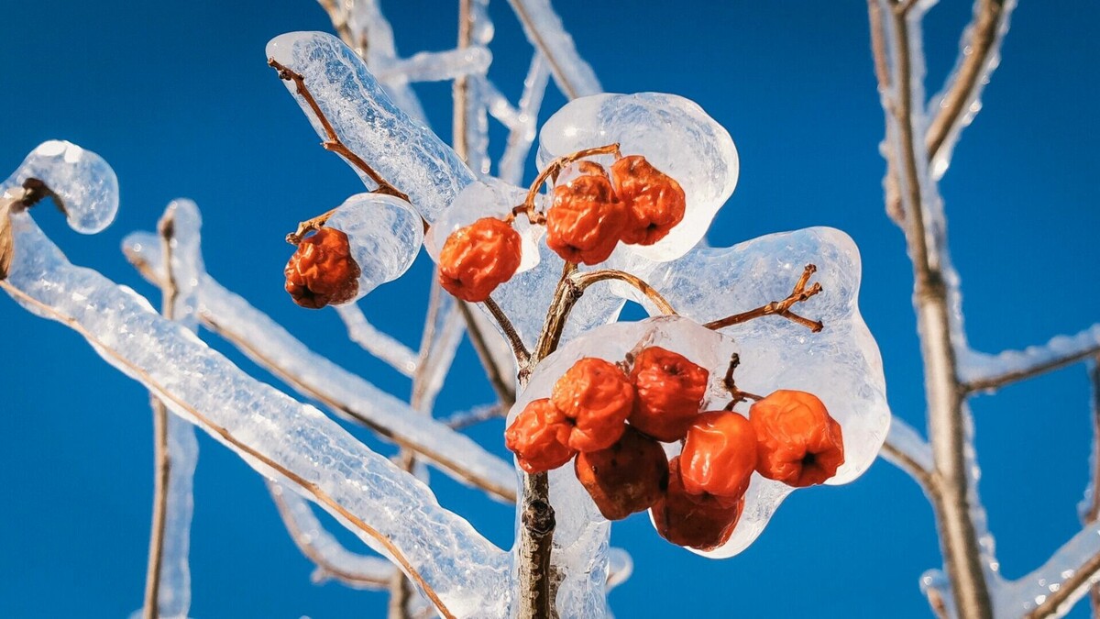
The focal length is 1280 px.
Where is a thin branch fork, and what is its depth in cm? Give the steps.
Position in the image: (779, 306)
Edge pixels: (709, 328), (821, 289)
Span in the image = sqrt((821 - 709)**2 + (328 - 289)**2) = 119 px
Real span ~ 1.1 cm
Depth = focal length * real span / span in the image = 1280 * 1.1 / 119 = 11.8 cm
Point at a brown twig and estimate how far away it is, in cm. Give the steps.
Position in the image: (159, 439)
Edge pixels: (152, 618), (169, 215)
Span in the image = sqrt((169 - 152)**2 + (618 - 215)**2) = 403 px
Real span ~ 5.5 cm
Depth = focal length * real span / span in the image = 1280 * 5.5 / 403 = 17.5 cm
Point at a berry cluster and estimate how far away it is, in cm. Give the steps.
Position in the image: (673, 412)
Edge pixels: (511, 425), (841, 461)
Span in the image = sqrt((841 - 511)**2 + (461 - 425)**2) = 332 px
Real span ~ 2.9 cm
Depth = focal length * real span / span in the image = 1280 * 2.9 / 332 = 11.2 cm
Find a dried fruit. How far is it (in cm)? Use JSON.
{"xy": [796, 438], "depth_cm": 11.1}
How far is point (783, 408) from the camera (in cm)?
11.2
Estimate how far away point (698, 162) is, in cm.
12.3
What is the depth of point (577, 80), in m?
0.223
